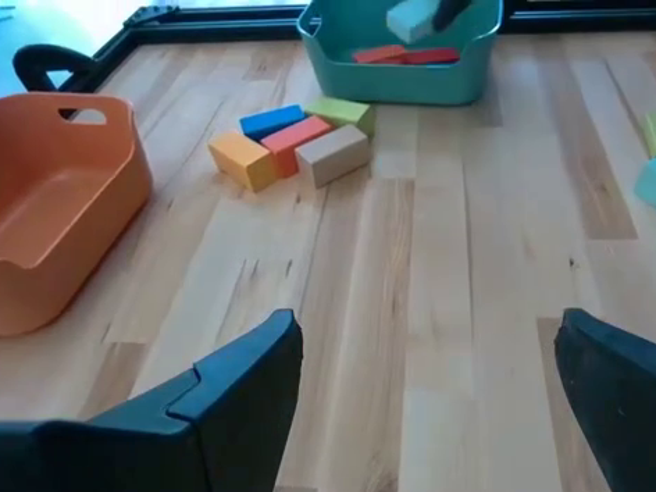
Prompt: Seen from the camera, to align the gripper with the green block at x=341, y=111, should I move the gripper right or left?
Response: left

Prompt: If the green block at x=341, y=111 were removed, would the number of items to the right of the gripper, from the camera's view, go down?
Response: no

